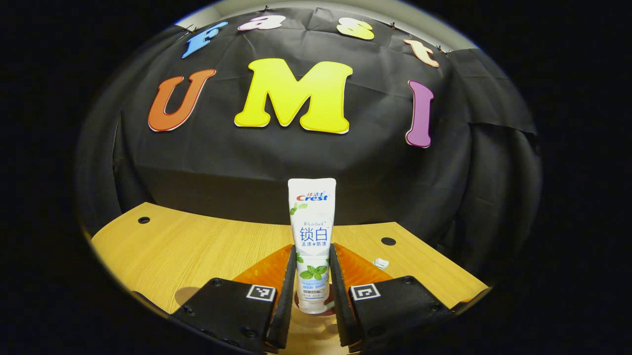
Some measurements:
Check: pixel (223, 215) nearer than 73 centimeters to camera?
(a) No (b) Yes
(b)

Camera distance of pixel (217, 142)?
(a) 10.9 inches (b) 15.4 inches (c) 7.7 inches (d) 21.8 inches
(b)

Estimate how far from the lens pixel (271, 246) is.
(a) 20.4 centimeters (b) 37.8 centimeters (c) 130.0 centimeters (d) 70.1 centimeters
(b)

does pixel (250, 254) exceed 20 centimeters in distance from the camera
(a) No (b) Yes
(b)

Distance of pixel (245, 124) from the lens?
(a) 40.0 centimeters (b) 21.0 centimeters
(a)

